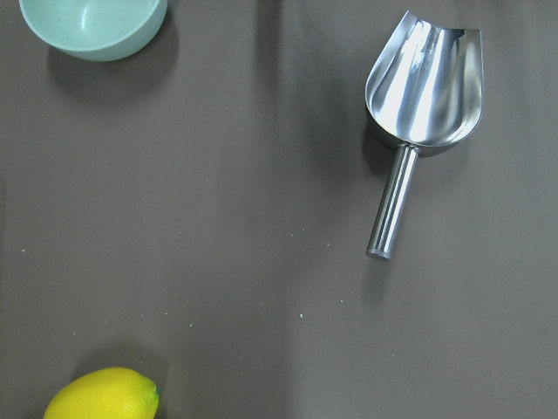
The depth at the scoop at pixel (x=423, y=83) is 35.9 cm.
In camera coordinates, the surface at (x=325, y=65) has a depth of 38.8 cm.
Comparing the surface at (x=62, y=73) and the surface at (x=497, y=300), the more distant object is the surface at (x=62, y=73).
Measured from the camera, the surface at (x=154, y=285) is 36.3 cm away.
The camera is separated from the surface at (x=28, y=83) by 40.6 cm.
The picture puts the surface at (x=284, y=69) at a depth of 39.1 cm.
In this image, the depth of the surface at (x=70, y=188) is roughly 38.4 cm.
